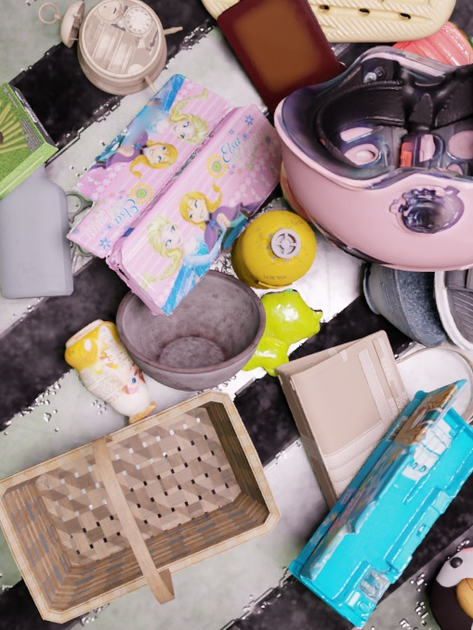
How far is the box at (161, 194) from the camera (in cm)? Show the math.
Edge pixels: (253, 106), (109, 268)
Physical size: about 21.1 cm
Size in the image = sqrt((253 - 109)^2 + (268 - 106)^2) = 217 px
Focal length: about 850 px
Distance = focal length * physical size / size in the image = 850 * 21.1 / 217 = 82.6 cm
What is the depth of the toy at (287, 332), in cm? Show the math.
Edge pixels: (294, 289), (273, 375)
Physical size: about 9.2 cm
Size in the image = sqrt((294 - 273)^2 + (375 - 289)^2) = 89 px
Distance = focal length * physical size / size in the image = 850 * 9.2 / 89 = 87.9 cm
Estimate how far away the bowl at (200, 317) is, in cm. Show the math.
Edge pixels: (115, 324), (265, 324)
Physical size: about 14.9 cm
Size in the image = 265 - 115 = 150 px
Distance = focal length * physical size / size in the image = 850 * 14.9 / 150 = 84.4 cm
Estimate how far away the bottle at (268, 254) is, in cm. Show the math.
Edge pixels: (231, 251), (316, 251)
Physical size: about 8.2 cm
Size in the image = 316 - 231 = 85 px
Distance = focal length * physical size / size in the image = 850 * 8.2 / 85 = 82.0 cm
